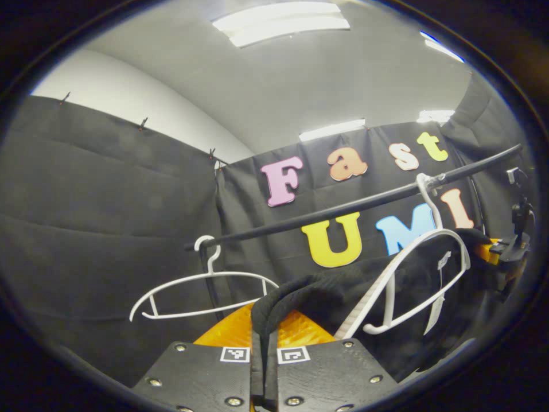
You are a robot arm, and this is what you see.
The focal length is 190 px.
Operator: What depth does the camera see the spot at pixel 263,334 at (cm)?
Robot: 7.6 centimeters.
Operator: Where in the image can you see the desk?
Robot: No desk in this image.
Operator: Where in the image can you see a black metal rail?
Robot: 354,205
